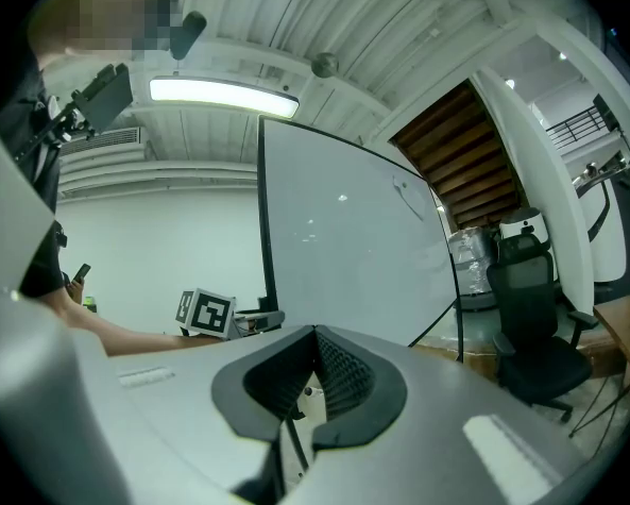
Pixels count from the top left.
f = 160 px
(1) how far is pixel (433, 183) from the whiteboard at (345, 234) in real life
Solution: That's roughly 2.58 meters.
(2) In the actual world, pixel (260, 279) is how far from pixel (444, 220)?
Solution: That's roughly 4.68 meters.
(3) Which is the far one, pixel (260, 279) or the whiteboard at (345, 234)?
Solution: Pixel (260, 279) is deeper.
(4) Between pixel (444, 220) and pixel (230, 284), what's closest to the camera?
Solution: Pixel (230, 284) is nearer.
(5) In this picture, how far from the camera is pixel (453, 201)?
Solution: 2.08 meters or so.
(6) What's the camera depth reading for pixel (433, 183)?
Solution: 2.07 meters.
